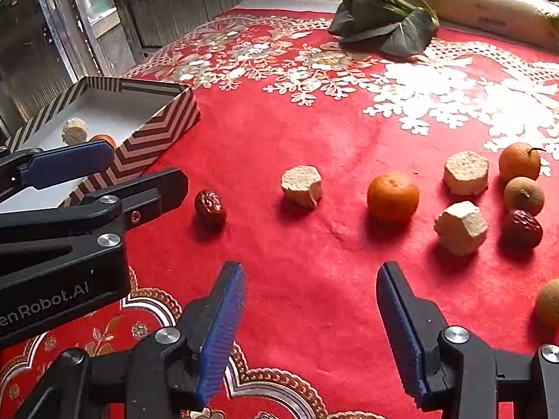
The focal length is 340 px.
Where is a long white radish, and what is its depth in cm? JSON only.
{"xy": [500, 11], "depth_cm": 35.0}
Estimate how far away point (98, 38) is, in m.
1.655
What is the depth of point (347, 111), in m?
0.286
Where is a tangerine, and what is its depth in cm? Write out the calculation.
Location: (391, 195)
Opposite edges: (367, 197), (419, 197)
Span in pixels = 419 - 367 = 52 px
Real span ≈ 3.1 cm
Depth = focal length · real span / span in pixels = 340 · 3.1 / 52 = 20.3 cm
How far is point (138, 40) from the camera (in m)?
1.102
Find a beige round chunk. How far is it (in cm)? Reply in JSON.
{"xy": [461, 228], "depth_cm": 16.6}
